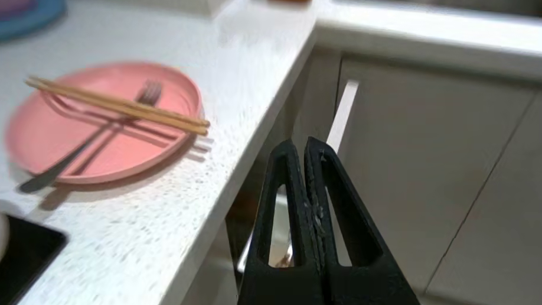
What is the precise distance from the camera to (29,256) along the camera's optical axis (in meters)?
0.277

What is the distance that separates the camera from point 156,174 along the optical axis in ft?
1.147

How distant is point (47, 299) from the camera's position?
10.12 inches

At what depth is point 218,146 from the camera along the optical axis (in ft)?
1.256

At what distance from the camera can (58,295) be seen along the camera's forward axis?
0.259 m

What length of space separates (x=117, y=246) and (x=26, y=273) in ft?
0.203

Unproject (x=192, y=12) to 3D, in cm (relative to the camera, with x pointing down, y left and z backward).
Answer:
(-21.9, 12.4, -61.6)

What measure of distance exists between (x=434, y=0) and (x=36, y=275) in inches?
42.27

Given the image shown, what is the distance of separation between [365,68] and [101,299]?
562 millimetres

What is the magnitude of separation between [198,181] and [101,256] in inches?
3.97

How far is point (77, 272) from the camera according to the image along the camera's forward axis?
0.895ft

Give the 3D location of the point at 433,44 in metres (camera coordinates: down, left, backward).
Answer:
(-0.168, -0.253, -0.606)

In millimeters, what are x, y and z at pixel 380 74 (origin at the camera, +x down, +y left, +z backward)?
(-136, -190, -676)

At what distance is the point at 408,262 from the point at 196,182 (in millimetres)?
857

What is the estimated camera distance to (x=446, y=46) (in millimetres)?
603

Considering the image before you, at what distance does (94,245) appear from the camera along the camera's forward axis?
0.291m

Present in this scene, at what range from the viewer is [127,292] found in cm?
26.2
